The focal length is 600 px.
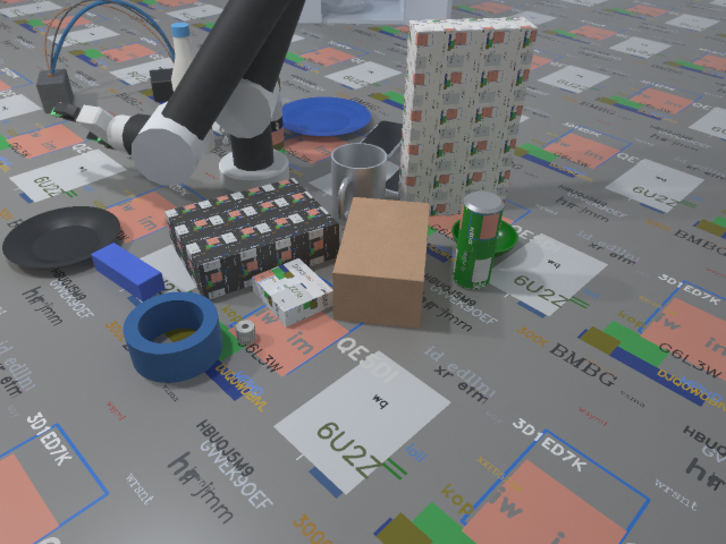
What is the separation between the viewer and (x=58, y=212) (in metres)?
0.954

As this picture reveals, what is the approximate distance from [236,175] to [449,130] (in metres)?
0.369

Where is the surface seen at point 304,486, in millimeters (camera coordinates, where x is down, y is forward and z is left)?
(214, 597, 58)

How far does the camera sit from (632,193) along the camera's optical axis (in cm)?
106.8

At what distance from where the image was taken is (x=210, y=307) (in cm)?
73.4

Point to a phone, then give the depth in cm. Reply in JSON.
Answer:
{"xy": [386, 136], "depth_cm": 121.3}

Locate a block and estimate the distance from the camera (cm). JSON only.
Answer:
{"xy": [128, 271], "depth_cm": 81.5}

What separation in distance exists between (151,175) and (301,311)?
32.7cm

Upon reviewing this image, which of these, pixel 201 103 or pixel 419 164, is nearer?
pixel 201 103

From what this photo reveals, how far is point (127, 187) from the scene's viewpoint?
105.0cm

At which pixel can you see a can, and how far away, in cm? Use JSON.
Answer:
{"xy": [478, 239], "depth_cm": 78.9}

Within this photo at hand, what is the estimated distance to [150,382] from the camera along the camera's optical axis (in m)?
0.700

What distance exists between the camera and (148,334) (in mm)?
741

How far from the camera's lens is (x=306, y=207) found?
0.894 m

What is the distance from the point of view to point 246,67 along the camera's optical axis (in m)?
0.881

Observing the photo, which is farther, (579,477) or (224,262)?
(224,262)

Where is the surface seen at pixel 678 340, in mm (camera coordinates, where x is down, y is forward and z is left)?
(89, 773, -408)

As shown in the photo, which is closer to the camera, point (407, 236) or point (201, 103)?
point (407, 236)

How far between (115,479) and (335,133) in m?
0.806

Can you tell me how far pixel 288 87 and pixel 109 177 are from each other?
525 mm

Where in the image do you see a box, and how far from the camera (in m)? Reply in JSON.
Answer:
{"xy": [293, 291], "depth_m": 0.793}
